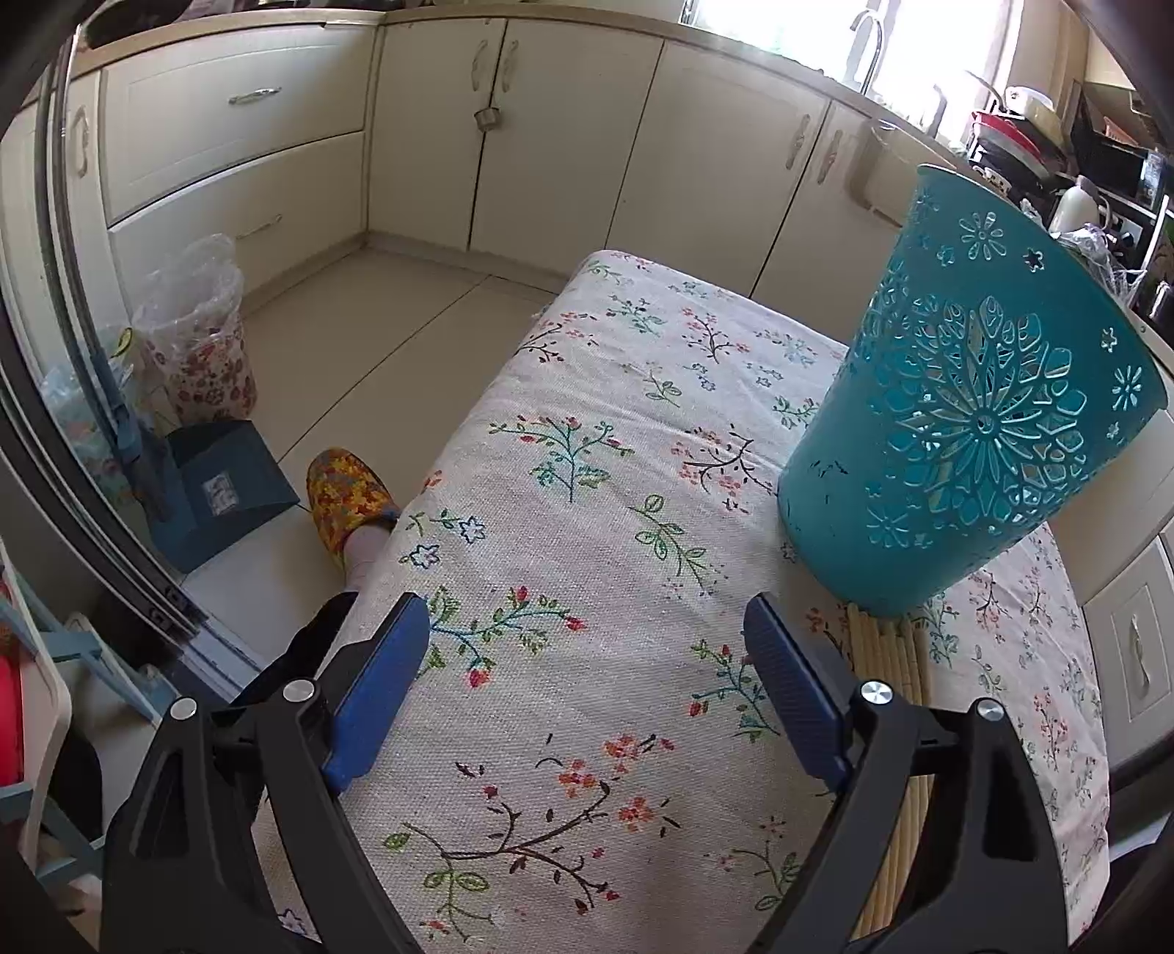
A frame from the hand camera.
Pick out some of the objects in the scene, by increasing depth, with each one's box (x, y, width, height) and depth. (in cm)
1. orange floral slipper: [307, 448, 92, 113]; 49.3 cm
2. white kitchen cabinet: [608, 43, 222, 252]; 75.2 cm
3. white kitchen cabinet: [471, 20, 192, 254]; 75.6 cm
4. silver padlock: [474, 106, 27, 27]; 81.2 cm
5. white kitchen cabinet: [752, 103, 147, 240]; 86.2 cm

